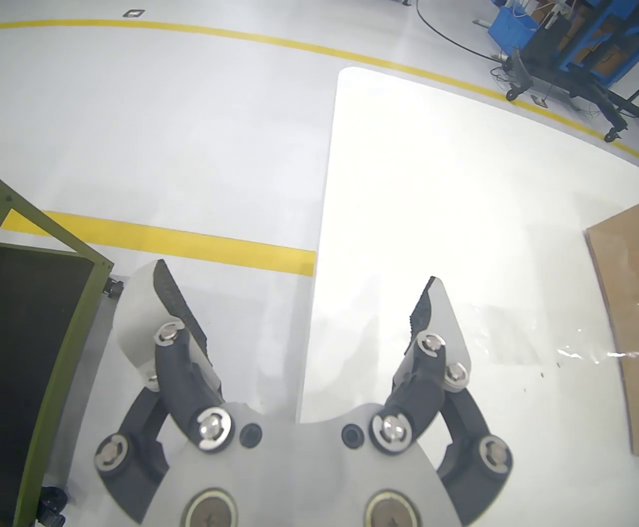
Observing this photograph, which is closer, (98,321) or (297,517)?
(297,517)

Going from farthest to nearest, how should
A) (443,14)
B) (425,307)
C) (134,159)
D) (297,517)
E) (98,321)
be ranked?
(443,14) → (134,159) → (98,321) → (425,307) → (297,517)

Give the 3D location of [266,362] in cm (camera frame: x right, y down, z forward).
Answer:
(-11.9, 28.6, 72.2)

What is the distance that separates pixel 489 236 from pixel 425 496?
10.11 inches

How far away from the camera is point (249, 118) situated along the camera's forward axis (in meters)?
1.14

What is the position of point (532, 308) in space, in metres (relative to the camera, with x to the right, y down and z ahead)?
(0.211, 0.037, 0.210)

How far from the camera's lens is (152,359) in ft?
0.27

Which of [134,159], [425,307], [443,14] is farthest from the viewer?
[443,14]

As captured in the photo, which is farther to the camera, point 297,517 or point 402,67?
point 402,67

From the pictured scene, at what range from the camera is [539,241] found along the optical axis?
241 mm

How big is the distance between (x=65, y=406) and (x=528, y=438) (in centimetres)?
100.1

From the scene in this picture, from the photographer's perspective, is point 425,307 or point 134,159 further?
point 134,159

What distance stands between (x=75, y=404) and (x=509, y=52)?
352.8 cm

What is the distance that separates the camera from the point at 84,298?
0.61m

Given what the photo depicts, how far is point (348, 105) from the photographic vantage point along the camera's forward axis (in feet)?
0.88

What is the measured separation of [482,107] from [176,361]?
451 millimetres

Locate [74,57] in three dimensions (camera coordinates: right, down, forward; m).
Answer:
(-1.296, -1.180, 1.164)

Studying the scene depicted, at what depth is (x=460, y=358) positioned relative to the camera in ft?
0.28

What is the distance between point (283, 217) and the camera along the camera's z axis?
942 millimetres

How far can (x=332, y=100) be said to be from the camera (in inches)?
50.33

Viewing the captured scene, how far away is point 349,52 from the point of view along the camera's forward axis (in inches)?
59.54

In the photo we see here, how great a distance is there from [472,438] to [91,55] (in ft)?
6.87

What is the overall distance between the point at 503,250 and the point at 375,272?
143 millimetres
